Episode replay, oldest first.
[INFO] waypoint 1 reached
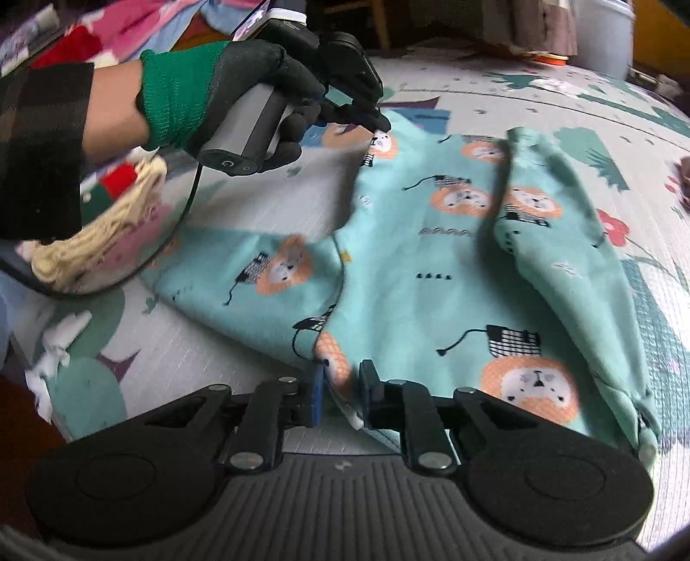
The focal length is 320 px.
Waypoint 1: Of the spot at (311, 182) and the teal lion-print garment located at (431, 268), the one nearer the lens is the teal lion-print garment located at (431, 268).
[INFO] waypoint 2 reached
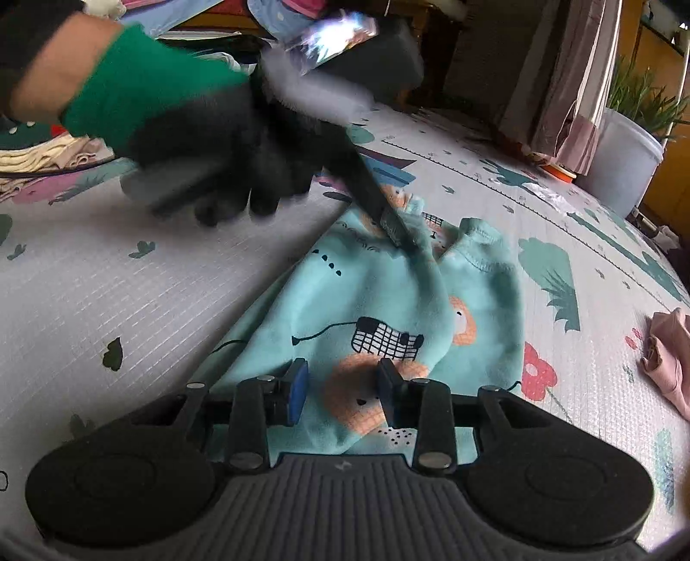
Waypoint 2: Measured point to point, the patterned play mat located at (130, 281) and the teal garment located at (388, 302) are 7.4 inches apart.
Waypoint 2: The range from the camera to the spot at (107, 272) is 7.9 inches.
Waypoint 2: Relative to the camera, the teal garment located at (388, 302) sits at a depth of 7.6 inches.
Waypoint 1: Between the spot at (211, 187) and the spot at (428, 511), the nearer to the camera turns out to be the spot at (428, 511).
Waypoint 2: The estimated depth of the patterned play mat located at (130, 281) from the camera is 7.9 inches.
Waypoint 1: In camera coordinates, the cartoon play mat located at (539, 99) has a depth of 19.0 inches.
